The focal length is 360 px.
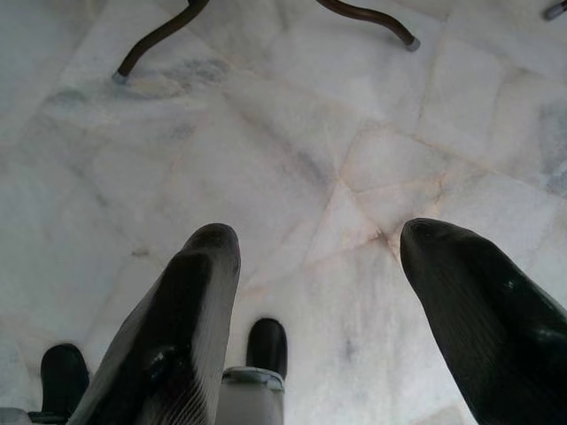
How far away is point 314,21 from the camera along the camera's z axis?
82.6cm

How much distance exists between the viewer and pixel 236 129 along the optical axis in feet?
2.47

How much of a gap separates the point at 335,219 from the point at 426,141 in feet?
0.86

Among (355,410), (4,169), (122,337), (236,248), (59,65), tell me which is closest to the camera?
(122,337)

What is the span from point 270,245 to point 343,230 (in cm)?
14.6

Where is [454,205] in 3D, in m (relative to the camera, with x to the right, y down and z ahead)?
(0.344, -0.010, 0.724)

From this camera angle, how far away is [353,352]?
0.66m

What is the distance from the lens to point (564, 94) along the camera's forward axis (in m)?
0.81

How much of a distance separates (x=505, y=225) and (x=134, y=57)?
83.5 cm

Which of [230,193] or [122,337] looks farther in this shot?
[230,193]

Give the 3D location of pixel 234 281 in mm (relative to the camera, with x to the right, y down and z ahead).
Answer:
(-14, 19, 96)

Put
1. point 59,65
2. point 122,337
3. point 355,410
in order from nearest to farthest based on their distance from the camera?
point 122,337
point 355,410
point 59,65

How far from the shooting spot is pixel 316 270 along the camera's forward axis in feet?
2.25

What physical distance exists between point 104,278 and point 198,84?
1.465 feet

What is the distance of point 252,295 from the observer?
0.68 metres

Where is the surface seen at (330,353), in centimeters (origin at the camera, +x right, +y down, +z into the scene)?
(8.5, 26.2, 65.4)

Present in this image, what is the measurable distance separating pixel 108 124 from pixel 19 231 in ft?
0.91

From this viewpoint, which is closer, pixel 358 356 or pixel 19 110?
pixel 358 356

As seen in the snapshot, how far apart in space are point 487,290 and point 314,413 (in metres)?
0.67

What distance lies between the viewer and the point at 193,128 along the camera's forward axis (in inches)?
29.62

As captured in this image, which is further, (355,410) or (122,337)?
(355,410)

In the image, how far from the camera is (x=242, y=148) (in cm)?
74.2

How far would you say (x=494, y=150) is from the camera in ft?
2.48
